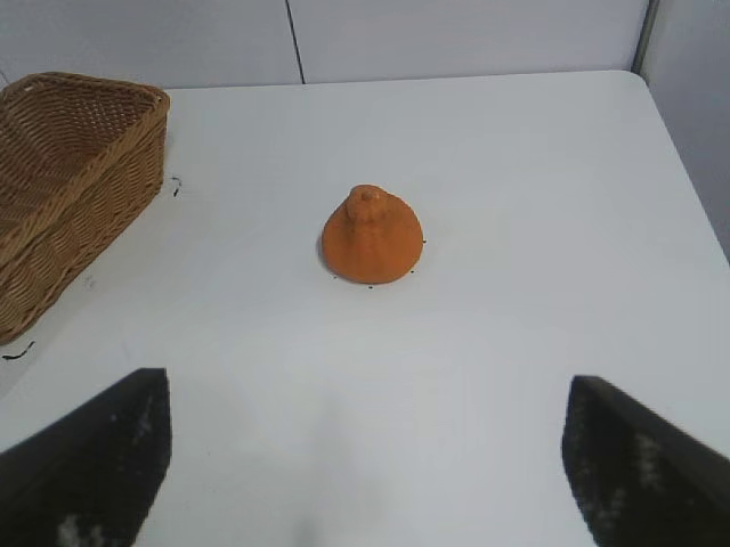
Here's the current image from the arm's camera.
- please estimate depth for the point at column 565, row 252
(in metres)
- 0.487 metres
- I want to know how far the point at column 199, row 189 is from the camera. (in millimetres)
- 577 millimetres
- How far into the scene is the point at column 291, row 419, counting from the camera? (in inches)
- 15.7 inches
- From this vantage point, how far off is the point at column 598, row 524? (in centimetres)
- 10.7 centimetres
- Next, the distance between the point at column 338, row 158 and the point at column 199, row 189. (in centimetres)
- 14.1 centimetres
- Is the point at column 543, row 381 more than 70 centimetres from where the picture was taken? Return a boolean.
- False
